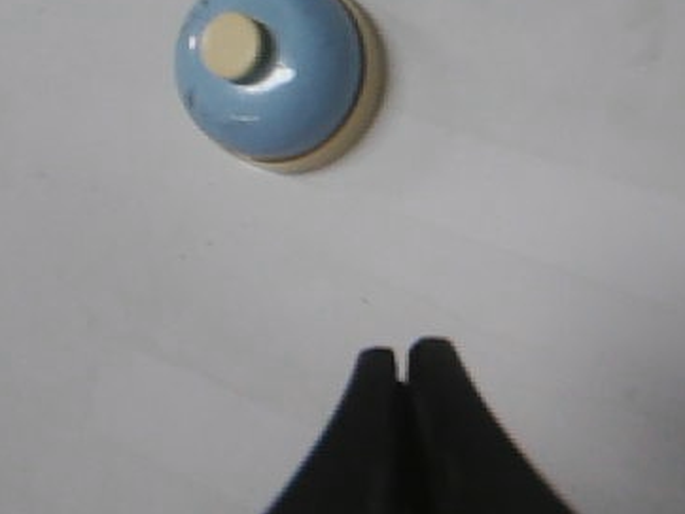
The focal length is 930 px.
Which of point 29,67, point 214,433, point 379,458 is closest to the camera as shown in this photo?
point 379,458

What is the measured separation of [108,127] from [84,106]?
0.013m

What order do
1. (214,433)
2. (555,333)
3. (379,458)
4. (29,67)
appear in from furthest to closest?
(29,67)
(214,433)
(555,333)
(379,458)

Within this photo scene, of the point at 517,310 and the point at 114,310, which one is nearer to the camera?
the point at 517,310

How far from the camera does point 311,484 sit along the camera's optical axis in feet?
0.277

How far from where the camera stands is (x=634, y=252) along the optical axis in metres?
0.271

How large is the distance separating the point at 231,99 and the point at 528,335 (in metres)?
0.113

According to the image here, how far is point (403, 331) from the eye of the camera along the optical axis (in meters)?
0.292

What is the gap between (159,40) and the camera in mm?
323

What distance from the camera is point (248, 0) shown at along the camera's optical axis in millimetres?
273

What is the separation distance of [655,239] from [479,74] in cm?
7.3

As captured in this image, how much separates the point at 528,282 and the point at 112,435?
147 millimetres

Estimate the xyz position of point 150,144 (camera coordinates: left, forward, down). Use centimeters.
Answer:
(6.6, 32.2, -3.9)

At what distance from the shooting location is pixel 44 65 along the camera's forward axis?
33.6 centimetres

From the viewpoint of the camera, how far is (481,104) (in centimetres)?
28.7

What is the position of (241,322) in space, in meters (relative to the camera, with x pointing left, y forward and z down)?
(0.033, 0.309, 0.021)

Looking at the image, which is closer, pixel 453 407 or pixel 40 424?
pixel 453 407

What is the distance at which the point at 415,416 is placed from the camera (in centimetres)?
9.6

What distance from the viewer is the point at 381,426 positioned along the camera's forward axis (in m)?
0.094

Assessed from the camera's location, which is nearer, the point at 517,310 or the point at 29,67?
the point at 517,310

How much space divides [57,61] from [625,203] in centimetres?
20.3

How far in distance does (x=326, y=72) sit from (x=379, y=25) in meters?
0.036

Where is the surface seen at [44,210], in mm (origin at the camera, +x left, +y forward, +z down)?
(104, 334, -17)
